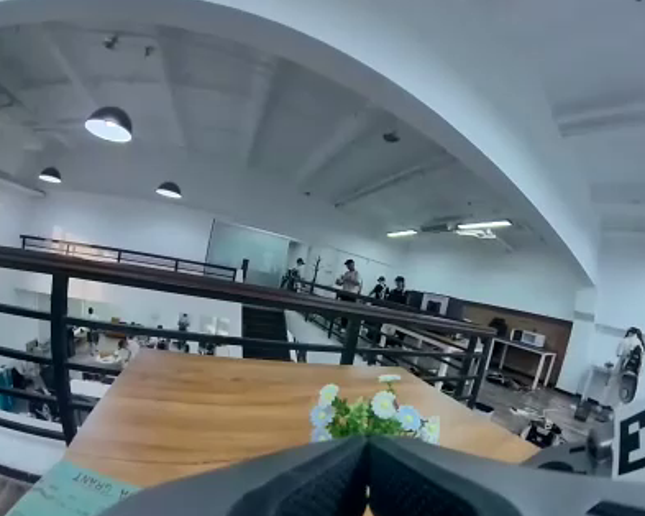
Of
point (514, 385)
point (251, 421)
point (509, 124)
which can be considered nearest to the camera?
point (251, 421)

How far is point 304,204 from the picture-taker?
6.163 metres

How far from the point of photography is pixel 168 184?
487.8 cm

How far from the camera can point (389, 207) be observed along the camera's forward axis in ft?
19.009

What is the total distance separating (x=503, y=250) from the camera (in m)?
4.523

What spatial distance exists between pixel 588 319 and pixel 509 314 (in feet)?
5.156

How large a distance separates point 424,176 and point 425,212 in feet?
4.885

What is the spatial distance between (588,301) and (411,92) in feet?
14.639

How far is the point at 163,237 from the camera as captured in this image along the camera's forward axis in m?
5.176

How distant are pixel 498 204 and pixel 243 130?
4.944 metres

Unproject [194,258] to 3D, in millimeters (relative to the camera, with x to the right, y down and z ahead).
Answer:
(-2863, -53, 5410)

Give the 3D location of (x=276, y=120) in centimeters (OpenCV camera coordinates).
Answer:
(-81.4, -235.1, 415.4)

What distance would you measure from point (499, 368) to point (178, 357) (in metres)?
5.540

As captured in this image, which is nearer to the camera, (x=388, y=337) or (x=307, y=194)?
(x=388, y=337)

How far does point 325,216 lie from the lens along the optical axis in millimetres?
6009

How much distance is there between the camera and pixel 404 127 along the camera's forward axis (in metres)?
3.374

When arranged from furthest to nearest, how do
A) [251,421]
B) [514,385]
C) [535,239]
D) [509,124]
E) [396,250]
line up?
1. [396,250]
2. [535,239]
3. [514,385]
4. [509,124]
5. [251,421]

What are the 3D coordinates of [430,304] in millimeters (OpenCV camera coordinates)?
(1287, 532, 2720)

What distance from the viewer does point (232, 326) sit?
14.252 feet

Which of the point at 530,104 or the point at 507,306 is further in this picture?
the point at 507,306

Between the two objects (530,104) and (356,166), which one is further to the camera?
(356,166)

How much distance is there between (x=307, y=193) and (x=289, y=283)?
2307mm

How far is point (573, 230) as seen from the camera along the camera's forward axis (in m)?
2.078
